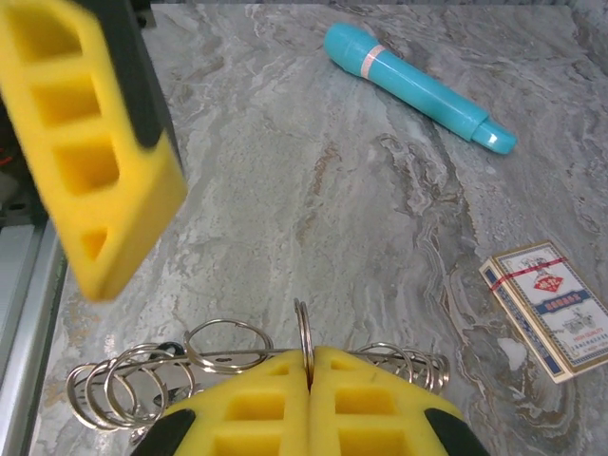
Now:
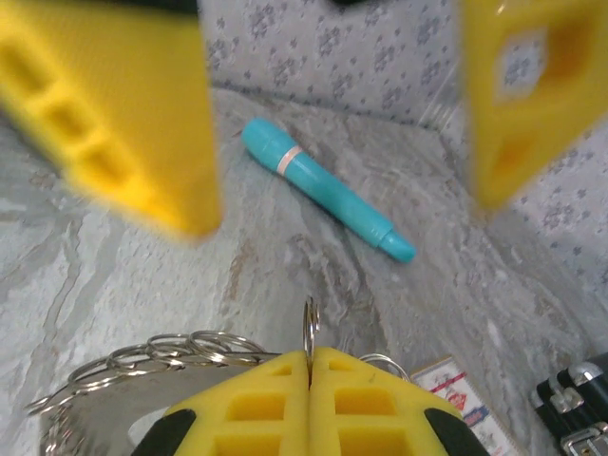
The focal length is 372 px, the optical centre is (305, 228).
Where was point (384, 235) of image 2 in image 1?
[476, 127]
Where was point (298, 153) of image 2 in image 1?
[381, 51]
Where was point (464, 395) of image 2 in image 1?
[559, 278]
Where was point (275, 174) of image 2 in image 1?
[360, 79]
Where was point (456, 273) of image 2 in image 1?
[572, 163]
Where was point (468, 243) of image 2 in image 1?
[595, 130]
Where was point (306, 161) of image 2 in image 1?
[390, 59]
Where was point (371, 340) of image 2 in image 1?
[457, 229]
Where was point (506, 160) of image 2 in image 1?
out of view
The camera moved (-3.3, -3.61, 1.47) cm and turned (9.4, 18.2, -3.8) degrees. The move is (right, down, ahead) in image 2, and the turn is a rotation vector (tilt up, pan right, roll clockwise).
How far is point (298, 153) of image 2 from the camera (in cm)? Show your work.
In image 1: (381, 51)
Lens distortion: small
With the camera's turn undone = (381, 51) rotated by (-9.4, -18.2, 3.8) degrees = (269, 125)
Parallax in x = 269 - 298 = -29 px
Pixels from centre = 269 - 305 = -36 px
Depth = (focal length * move right - pixels from centre * move ahead) / parallax = (372 * (-3.3) - (-36) * 1.47) / (-29) = (-1227.6 - (-52.92)) / (-29) = -1174.68 / (-29) = 40.5 cm
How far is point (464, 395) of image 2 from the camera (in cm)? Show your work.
In image 1: (559, 278)
Lens distortion: small
With the camera's turn undone = (559, 278) rotated by (-9.4, -18.2, 3.8) degrees = (413, 342)
Parallax in y = 342 - 395 = -53 px
Pixels from centre = 342 - 228 = 114 px
Depth = (focal length * move down - pixels from centre * move ahead) / parallax = (372 * (-3.61) - 114 * 1.47) / (-53) = (-1342.92 - 167.58) / (-53) = -1510.5 / (-53) = 28.5 cm
